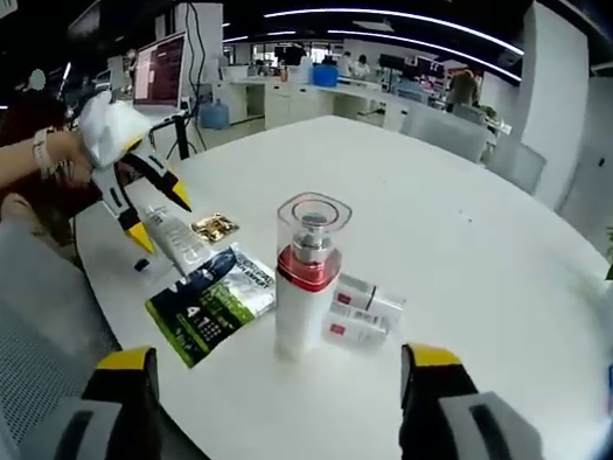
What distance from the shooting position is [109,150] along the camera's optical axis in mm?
181

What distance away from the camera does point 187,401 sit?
17.2cm

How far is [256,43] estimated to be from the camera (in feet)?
14.967

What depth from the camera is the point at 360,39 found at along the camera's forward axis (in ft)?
13.639

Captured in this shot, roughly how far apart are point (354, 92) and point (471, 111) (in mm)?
1700

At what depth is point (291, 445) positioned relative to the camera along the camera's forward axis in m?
0.153

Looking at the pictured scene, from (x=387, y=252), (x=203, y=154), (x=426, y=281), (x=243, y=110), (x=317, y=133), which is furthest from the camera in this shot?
(x=243, y=110)

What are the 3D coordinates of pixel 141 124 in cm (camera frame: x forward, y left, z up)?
(19.9, 16.9, 11.5)

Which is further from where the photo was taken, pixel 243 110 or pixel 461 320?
pixel 243 110

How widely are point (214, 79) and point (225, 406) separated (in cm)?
427.4

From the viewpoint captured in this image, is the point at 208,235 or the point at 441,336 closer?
the point at 441,336

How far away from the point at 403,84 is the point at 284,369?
12.668 ft

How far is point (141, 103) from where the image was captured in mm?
614

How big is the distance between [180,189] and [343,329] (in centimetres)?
27.1

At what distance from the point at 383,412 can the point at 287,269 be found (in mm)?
177

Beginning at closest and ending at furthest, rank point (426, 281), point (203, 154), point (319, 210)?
1. point (319, 210)
2. point (426, 281)
3. point (203, 154)

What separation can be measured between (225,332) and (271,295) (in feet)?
0.232

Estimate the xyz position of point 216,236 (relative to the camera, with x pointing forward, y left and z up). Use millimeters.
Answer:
(365, 139, -9)

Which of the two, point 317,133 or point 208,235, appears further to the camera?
point 317,133

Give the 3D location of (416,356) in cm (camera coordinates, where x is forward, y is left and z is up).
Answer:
(8.9, -4.9, -5.4)

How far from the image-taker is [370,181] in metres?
0.558

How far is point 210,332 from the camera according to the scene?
235 mm

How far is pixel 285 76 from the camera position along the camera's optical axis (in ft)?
8.826
